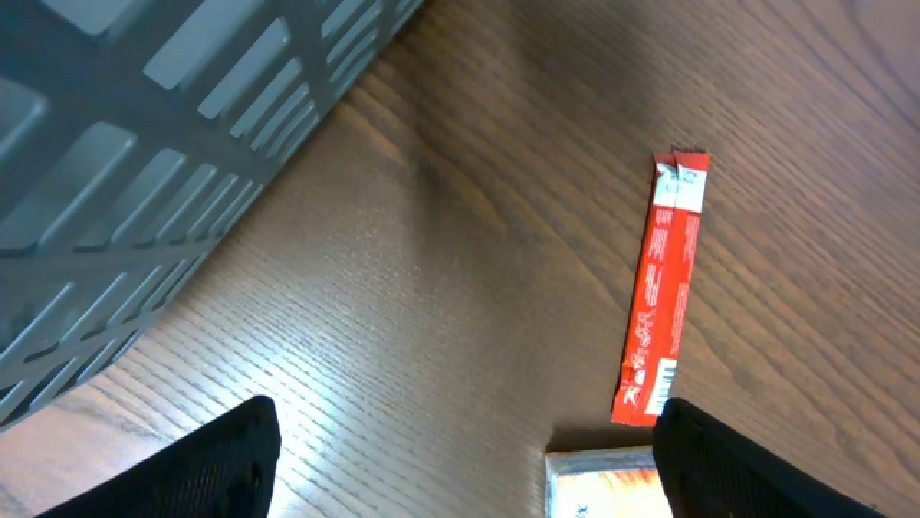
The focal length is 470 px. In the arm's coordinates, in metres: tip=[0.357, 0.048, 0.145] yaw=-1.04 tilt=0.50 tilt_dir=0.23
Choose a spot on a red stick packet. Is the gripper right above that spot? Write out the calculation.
Red stick packet: at (682, 166)
Spot straight below the gripper: (413, 327)
Error right in the image ≈ 0.147 m
Error up in the image ≈ 0.091 m
Image right, in the arm's axes = (cos(yaw), sin(yaw)) = (cos(-1.04), sin(-1.04)) = (0.506, -0.862)
Image up, in the arm's axes = (-sin(yaw), cos(yaw)) = (0.862, 0.506)
Move = error right × image right + error up × image up = 0.147 × (0.506, -0.862) + 0.091 × (0.862, 0.506) = (0.153, -0.081) m
Target = tip + move = (0.357, 0.048) + (0.153, -0.081) = (0.510, -0.033) m
Distance to move = √(0.153² + (-0.081)²) = 0.173 m
Lined up (within 0.02 m)? 0.173 ≥ 0.02, so no
